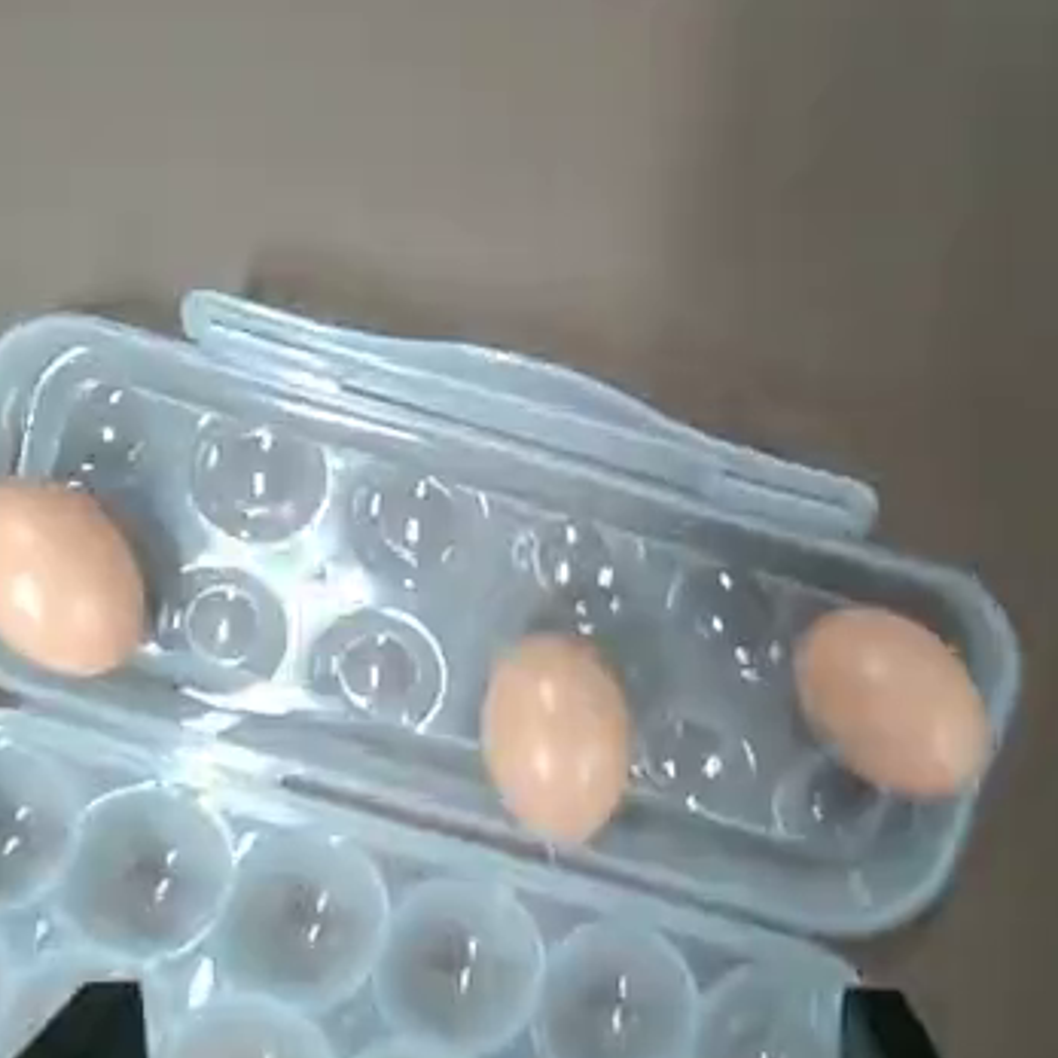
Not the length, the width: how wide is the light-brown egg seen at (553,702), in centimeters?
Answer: About 4.0 centimeters, judging by the image.
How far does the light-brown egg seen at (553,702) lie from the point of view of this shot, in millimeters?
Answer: Estimated at 320 millimeters.
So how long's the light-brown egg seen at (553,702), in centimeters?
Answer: Around 5.7 centimeters long.
